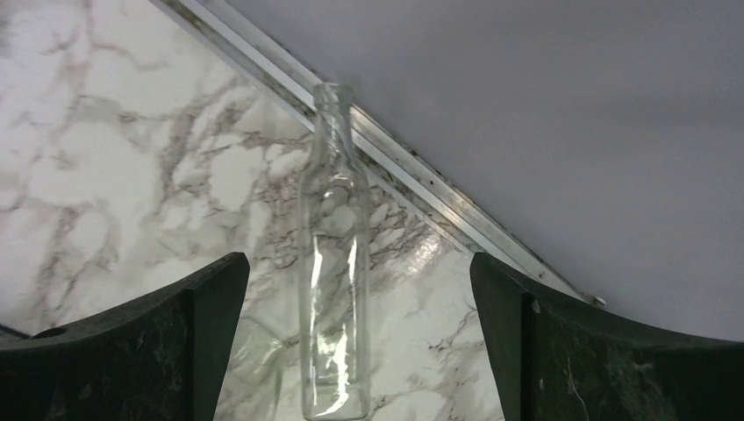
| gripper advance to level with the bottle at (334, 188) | 14.6 cm |
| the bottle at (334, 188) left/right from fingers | 2.8 cm to the left |
